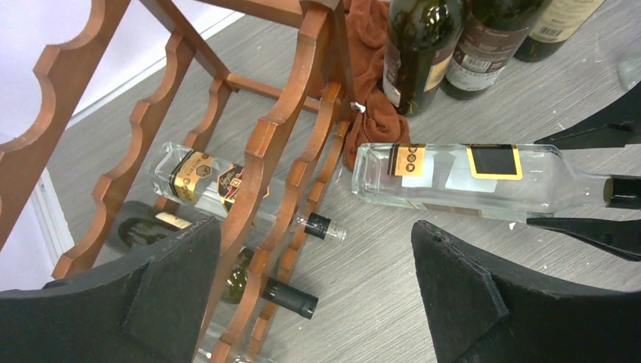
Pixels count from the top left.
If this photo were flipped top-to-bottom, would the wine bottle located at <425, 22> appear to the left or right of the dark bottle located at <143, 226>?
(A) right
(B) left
A
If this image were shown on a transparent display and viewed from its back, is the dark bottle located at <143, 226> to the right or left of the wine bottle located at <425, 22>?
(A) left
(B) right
B
